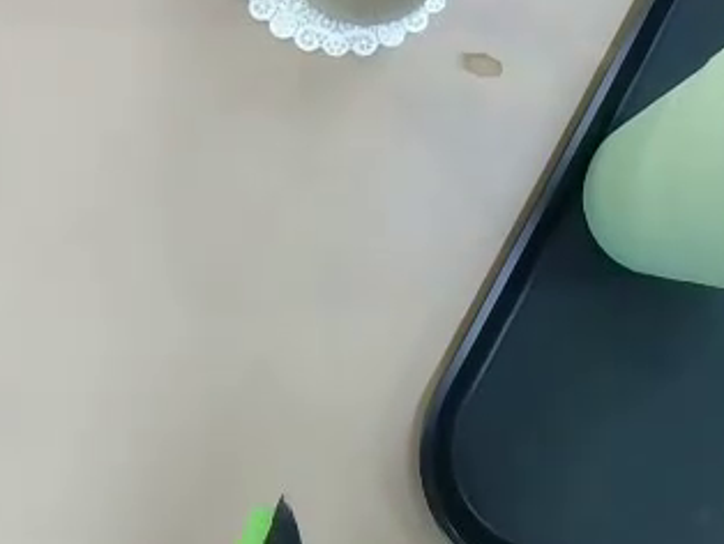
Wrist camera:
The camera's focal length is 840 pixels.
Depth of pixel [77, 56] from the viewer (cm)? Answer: 32.1 cm
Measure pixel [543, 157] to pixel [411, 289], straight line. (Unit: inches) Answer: 2.9 in
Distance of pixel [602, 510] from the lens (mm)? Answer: 329 mm
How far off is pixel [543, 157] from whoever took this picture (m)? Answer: 0.329 m
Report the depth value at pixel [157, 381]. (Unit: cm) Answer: 32.2 cm
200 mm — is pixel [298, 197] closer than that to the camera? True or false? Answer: false
